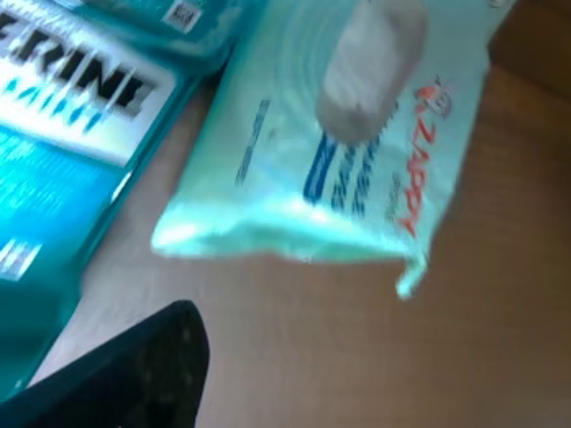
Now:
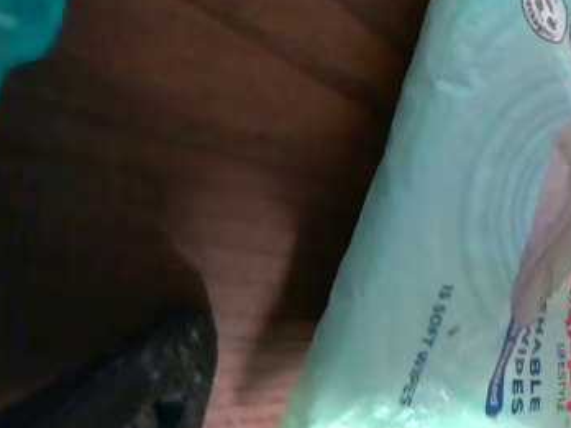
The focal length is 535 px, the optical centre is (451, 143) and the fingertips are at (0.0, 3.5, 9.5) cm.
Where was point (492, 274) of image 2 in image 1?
[300, 96]
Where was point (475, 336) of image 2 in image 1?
[290, 140]
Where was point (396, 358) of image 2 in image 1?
[232, 149]
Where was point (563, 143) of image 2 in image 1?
[366, 5]
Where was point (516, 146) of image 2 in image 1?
[324, 5]
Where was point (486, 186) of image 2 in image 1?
[297, 32]
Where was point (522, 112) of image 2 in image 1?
out of view
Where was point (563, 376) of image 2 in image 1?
[396, 197]
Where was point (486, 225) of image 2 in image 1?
[296, 60]
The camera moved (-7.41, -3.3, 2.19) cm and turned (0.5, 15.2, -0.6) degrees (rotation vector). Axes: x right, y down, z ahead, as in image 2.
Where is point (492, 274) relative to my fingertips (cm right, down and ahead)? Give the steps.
Match in image 1: (300, 96)
Lens distortion: small
Corrected for the turn = (300, 96) rotated by (-0.5, -15.2, 0.6) degrees = (131, 93)
Parallax in x = 131 − 492 = -361 px
Pixels from centre = 131 − 451 = -320 px
Depth = (focal length × move right − pixels from centre × move ahead) / parallax = (535 × (-7.41) − (-320) × 2.19) / (-361) = (-3964.35 − (-700.8)) / (-361) = -3263.55 / (-361) = 9.0 cm
Right of the camera = (x − centre x) × depth / focal length = (492 − 451) × 9.0 / 535 = 0.7 cm
Down from the camera = (y − centre y) × depth / focal length = (274 − 143) × 9.0 / 535 = 2.2 cm
From the fingertips = (right, down, depth) − fingertips = (0.7, 2.2, 9.0) − (0.0, 3.5, 9.5) = (0.7, -1.3, -0.5) cm
Between the fingers? maybe
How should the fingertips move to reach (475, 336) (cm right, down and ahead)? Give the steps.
Match in image 1: (290, 140)
Lens distortion: small
Corrected for the turn = (290, 140) rotated by (-0.5, -15.2, 0.6) degrees = (117, 142)
Parallax in x = 117 − 475 = -358 px
Pixels from centre = 117 − 451 = -334 px
Depth = (focal length × move right − pixels from centre × move ahead) / parallax = (535 × (-7.41) − (-334) × 2.19) / (-358) = (-3964.35 − (-731.46)) / (-358) = -3232.89 / (-358) = 9.0 cm
Right of the camera = (x − centre x) × depth / focal length = (475 − 451) × 9.0 / 535 = 0.4 cm
Down from the camera = (y − centre y) × depth / focal length = (336 − 143) × 9.0 / 535 = 3.2 cm
From the fingertips = (right, down, depth) − fingertips = (0.4, 3.2, 9.0) − (0.0, 3.5, 9.5) = (0.4, -0.3, -0.5) cm
Between the fingers? yes
